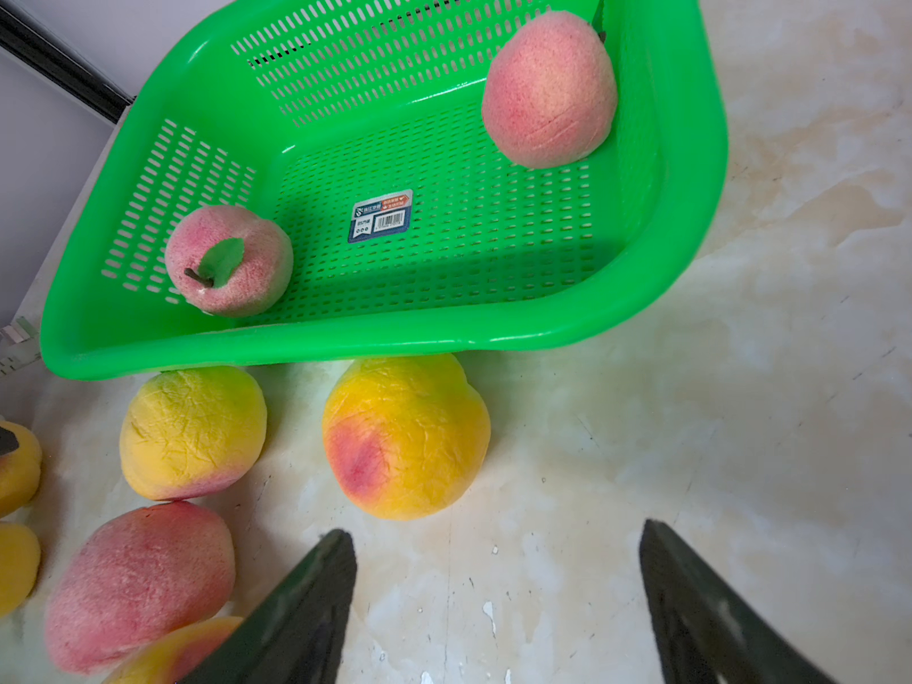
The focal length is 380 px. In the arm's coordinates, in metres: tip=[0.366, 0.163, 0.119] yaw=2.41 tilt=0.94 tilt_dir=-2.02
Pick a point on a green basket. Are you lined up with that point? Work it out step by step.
Green basket: pixel (309, 108)
Going straight down, the gripper lands at: (574, 534)
Offset right in the picture ≈ -0.199 m
Offset up in the picture ≈ 0.310 m
Picture right, in the arm's axes = (cos(yaw), sin(yaw)) = (cos(2.41), sin(2.41)) = (-0.744, 0.668)
Picture up, in the arm's axes = (-sin(yaw), cos(yaw)) = (-0.668, -0.744)
Move = offset right × picture right + offset up × picture up = -0.199 × (-0.744, 0.668) + 0.310 × (-0.668, -0.744) = (-0.059, -0.364) m
New position = tip + move = (0.366, 0.163) + (-0.059, -0.364) = (0.307, -0.201) m
Length of the move = √((-0.059)² + (-0.364)²) = 0.369 m
Lined up (within 0.02 m)? 0.369 ≥ 0.02, so no
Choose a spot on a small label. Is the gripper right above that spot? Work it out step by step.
Small label: pixel (381, 215)
Going straight down, the gripper lands at: (574, 534)
Offset right in the picture ≈ -0.132 m
Offset up in the picture ≈ 0.207 m
Picture right, in the arm's axes = (cos(yaw), sin(yaw)) = (cos(2.41), sin(2.41)) = (-0.744, 0.668)
Picture up, in the arm's axes = (-sin(yaw), cos(yaw)) = (-0.668, -0.744)
Move = offset right × picture right + offset up × picture up = -0.132 × (-0.744, 0.668) + 0.207 × (-0.668, -0.744) = (-0.040, -0.242) m
New position = tip + move = (0.366, 0.163) + (-0.040, -0.242) = (0.326, -0.079) m
Length of the move = √((-0.040)² + (-0.242)²) = 0.245 m
Lined up (within 0.02 m)? 0.245 ≥ 0.02, so no
